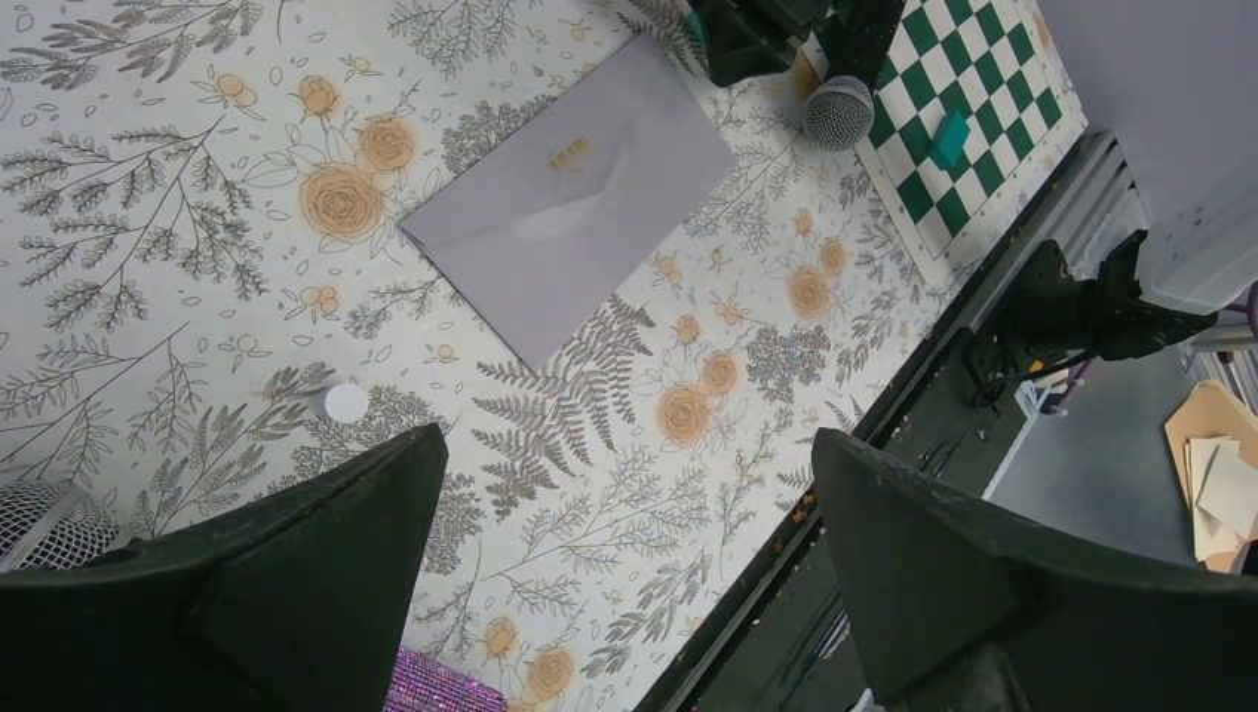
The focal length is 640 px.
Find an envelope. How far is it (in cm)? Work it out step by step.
Position in the image: (561, 211)
Endpoints: (523, 128), (642, 261)
Size in pixels = sqrt((642 - 523)**2 + (261 - 128)**2) = 178 px
Real size ~ 10.8 cm
Distance from the camera = focal length * real size / size in pixels = 640 * 10.8 / 178 = 38.8 cm
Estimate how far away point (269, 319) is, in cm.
30.8
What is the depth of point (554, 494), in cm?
37.4
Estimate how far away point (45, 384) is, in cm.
26.6
